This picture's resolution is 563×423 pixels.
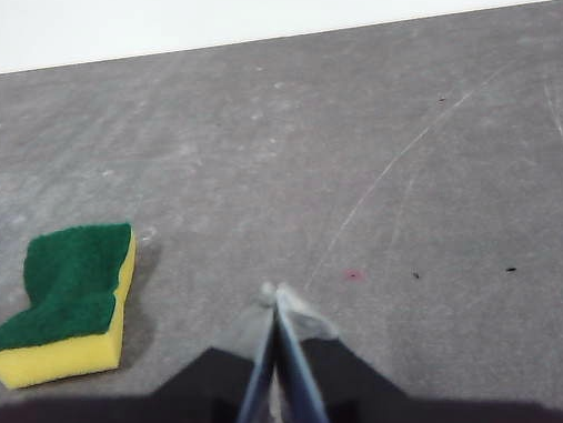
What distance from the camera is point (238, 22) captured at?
0.76 metres

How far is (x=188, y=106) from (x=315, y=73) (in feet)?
0.52

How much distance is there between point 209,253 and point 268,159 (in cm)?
13.2

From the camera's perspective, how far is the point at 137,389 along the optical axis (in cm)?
26.6

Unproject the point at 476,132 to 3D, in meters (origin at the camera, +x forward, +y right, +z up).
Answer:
(0.432, 0.168, 0.068)

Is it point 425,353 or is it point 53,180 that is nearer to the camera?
point 425,353

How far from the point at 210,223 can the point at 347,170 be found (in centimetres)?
12.1

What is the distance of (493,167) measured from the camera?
38.6 centimetres

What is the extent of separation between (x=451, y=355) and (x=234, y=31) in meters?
0.64

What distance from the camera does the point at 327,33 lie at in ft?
2.44

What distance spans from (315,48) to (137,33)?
288 millimetres

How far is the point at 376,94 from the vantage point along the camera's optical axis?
20.89 inches

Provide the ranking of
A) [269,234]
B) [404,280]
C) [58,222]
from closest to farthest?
[404,280] → [269,234] → [58,222]

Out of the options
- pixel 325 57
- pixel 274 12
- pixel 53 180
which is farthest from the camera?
pixel 274 12

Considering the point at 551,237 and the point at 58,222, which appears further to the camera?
the point at 58,222

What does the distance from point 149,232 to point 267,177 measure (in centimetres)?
10.8

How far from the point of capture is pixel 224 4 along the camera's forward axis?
740mm

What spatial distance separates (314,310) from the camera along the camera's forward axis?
0.960 ft

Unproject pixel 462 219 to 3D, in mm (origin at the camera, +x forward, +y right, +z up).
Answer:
(341, 122, -5)

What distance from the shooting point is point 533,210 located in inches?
13.28

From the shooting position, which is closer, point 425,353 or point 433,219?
point 425,353

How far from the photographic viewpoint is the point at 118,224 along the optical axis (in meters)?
0.33

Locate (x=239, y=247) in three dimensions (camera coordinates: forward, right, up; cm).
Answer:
(35.1, -3.0, -2.5)
